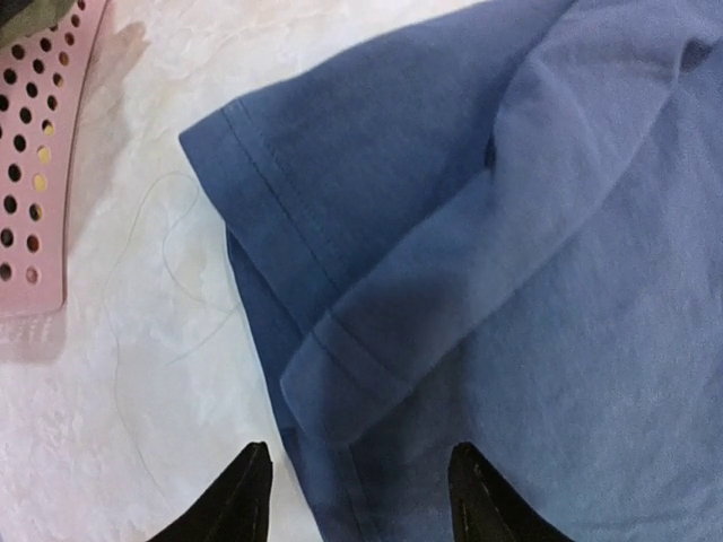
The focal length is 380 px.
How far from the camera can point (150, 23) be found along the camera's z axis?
164 mm

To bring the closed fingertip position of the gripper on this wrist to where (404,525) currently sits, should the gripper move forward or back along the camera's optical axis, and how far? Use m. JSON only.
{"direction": "forward", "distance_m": 0.021}

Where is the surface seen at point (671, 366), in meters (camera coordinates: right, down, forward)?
(0.113, 0.037, 0.104)

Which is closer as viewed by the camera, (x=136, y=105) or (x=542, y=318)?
(x=542, y=318)

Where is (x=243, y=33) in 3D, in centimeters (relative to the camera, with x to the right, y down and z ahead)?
(-5.3, -10.7, 15.0)

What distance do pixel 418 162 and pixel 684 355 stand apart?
12.1 cm

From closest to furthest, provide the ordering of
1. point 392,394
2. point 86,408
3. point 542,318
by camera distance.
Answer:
point 392,394
point 542,318
point 86,408

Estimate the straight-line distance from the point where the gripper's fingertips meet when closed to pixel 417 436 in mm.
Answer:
31

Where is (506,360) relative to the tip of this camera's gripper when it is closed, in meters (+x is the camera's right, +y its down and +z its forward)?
(0.047, -0.022, 0.023)

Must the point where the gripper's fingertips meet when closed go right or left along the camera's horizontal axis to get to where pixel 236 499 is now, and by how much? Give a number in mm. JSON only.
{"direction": "left", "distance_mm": 25}

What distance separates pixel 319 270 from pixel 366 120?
0.05 m

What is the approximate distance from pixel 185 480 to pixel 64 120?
18.6 centimetres

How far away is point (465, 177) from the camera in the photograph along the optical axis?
0.12 metres

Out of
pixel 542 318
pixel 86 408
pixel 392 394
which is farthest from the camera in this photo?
pixel 86 408

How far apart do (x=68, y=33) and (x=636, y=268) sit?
29.3 cm

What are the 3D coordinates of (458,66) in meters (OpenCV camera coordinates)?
(0.035, -0.071, 0.121)

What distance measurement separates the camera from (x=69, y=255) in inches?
6.03

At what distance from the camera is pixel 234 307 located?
0.440 feet

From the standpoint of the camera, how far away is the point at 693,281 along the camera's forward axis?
105 millimetres

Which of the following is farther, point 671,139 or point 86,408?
point 86,408

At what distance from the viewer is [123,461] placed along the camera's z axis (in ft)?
0.45

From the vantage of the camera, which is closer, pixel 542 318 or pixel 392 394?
pixel 392 394

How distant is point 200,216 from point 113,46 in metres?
0.14

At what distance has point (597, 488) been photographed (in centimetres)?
10.3

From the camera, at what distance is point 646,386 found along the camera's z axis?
0.10 m

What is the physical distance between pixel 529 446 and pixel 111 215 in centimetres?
19.4

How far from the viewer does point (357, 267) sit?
12.0 cm
